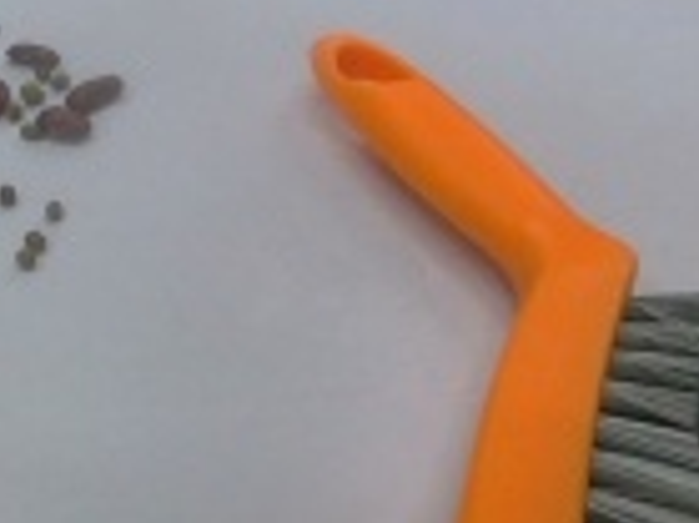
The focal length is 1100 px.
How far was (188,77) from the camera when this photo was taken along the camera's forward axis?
0.958ft

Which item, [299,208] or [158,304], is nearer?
[158,304]

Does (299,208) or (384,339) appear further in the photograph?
(299,208)

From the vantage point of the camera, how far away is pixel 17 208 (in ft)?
0.778

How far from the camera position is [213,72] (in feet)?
0.966

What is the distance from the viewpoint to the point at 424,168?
24.3 cm

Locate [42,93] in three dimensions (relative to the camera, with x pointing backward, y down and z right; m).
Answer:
(-0.276, -0.044, -0.080)

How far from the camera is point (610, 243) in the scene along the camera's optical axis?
8.53 inches

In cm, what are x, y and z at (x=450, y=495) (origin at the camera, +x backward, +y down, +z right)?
(-18.5, 3.7, 1.5)

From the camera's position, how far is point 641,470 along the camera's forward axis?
0.615ft

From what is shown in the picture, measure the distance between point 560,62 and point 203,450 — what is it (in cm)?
17.2

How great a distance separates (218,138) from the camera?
0.267 meters

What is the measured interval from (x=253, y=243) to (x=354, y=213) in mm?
25

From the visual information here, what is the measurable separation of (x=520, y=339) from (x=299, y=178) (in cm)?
7.9

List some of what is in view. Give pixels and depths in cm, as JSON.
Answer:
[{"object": "brush", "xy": [540, 419], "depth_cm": 17.8}]

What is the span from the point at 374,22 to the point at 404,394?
15.7 cm

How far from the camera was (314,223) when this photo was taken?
0.242 m

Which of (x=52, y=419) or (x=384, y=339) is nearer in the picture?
(x=52, y=419)
